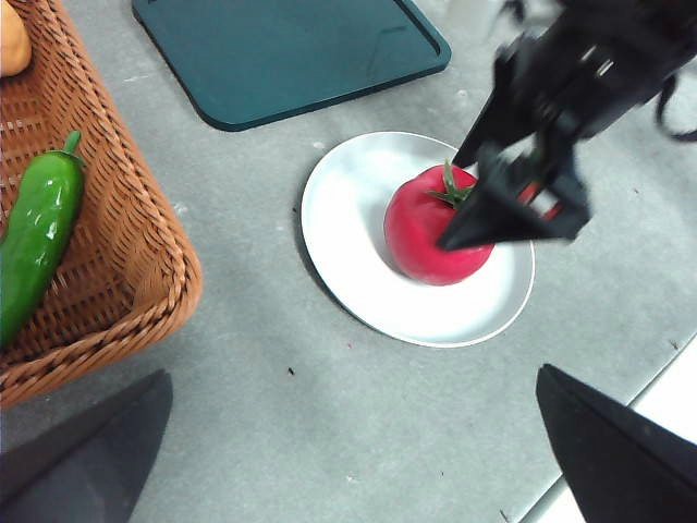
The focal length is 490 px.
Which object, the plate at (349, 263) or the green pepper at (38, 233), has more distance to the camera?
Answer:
The plate
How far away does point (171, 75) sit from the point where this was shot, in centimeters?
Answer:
Approximately 39.8 cm
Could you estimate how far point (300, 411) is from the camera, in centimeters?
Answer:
Approximately 30.5 cm
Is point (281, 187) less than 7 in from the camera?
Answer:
No
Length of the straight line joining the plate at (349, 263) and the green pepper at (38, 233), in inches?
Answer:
Approximately 7.5 in
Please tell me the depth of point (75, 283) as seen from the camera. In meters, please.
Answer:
Approximately 0.295 m
